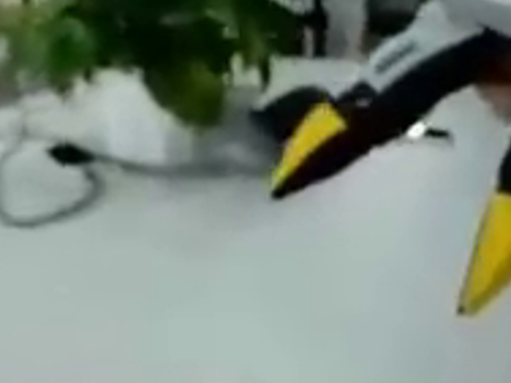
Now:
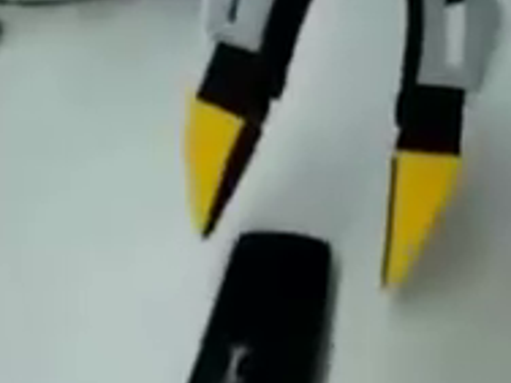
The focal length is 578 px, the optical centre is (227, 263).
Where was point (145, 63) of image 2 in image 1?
[201, 241]
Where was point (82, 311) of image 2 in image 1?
out of view
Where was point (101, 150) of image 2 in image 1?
[146, 309]
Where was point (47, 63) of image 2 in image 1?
[128, 228]
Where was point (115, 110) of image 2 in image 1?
[166, 278]
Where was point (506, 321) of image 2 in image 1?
out of view
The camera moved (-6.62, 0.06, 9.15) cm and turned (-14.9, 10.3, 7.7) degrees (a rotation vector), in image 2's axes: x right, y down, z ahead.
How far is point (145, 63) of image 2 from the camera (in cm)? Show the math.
In image 1: (201, 241)
Lens distortion: too large to triangulate
Depth by eye ≈ 39.1 cm
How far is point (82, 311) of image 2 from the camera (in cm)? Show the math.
In image 1: out of view, so can't triangulate
Depth by eye ≈ 21.5 cm
